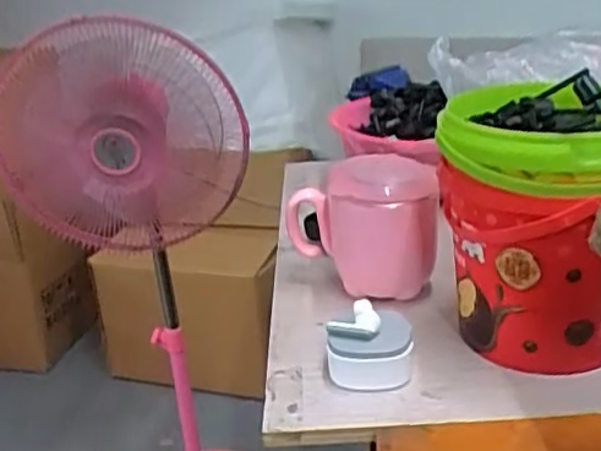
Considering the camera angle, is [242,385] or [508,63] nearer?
[508,63]

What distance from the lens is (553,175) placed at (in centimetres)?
40.1

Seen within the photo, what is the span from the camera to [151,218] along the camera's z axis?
3.421 ft

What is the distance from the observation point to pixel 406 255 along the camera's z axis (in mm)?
544

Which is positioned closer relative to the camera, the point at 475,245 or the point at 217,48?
the point at 475,245

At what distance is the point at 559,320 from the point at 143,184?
2.238 ft

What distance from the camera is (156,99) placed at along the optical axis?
42.07 inches

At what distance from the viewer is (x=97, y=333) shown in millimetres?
1835

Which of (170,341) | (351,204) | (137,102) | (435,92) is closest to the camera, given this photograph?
(351,204)

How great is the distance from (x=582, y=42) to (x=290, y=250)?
1.084 ft

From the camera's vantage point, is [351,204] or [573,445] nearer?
[573,445]

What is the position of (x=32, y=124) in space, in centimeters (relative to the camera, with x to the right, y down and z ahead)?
(-35.6, -13.4, 101.5)

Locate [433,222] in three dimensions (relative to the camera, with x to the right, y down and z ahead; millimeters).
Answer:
(93, -2, 525)

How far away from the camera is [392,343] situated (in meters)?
0.46

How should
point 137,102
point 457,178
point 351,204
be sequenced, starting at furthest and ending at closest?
point 137,102
point 351,204
point 457,178

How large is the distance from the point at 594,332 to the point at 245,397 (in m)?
1.29

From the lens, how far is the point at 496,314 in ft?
1.51

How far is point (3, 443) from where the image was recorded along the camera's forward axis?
1.74 m

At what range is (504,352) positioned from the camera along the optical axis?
0.47m

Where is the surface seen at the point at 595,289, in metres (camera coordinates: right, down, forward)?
(0.171, 0.037, 0.435)

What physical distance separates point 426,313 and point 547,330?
0.363ft

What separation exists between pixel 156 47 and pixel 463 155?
0.68m

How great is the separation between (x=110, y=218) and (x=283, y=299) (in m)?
0.54
